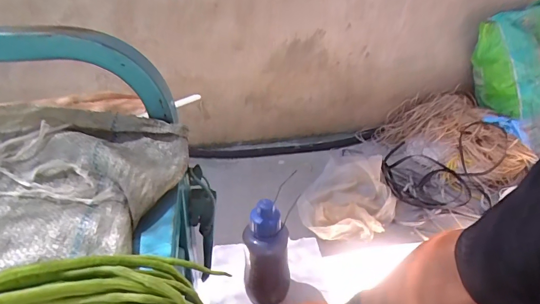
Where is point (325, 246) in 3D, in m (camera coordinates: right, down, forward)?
(0.213, 0.361, 1.469)

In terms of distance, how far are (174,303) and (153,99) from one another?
0.799 feet

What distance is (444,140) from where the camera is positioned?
1.94 metres

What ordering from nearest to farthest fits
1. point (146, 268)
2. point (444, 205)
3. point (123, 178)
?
point (146, 268)
point (123, 178)
point (444, 205)

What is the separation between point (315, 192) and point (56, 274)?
1.47 meters

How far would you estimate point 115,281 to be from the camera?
0.27 meters

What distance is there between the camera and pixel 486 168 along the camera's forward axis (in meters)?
1.81

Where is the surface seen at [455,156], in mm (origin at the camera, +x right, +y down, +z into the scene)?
(920, 22, 1879)

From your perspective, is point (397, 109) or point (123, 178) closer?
point (123, 178)

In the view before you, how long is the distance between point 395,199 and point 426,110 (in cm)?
84.7

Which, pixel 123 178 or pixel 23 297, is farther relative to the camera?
pixel 123 178

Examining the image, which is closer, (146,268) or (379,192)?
(146,268)

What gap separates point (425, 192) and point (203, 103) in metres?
1.17

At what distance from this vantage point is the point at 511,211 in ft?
1.04

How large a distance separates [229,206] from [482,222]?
4.782 feet

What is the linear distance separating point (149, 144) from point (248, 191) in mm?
1442

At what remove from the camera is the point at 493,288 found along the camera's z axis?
0.34 metres

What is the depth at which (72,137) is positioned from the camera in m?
0.41

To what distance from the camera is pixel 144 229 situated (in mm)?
357

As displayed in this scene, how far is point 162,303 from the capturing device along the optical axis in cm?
27.4

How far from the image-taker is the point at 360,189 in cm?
172.2

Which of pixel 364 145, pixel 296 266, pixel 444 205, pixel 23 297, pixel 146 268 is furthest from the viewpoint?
pixel 364 145

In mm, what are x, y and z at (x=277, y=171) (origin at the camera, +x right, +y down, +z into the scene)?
(41, 100, 2003)
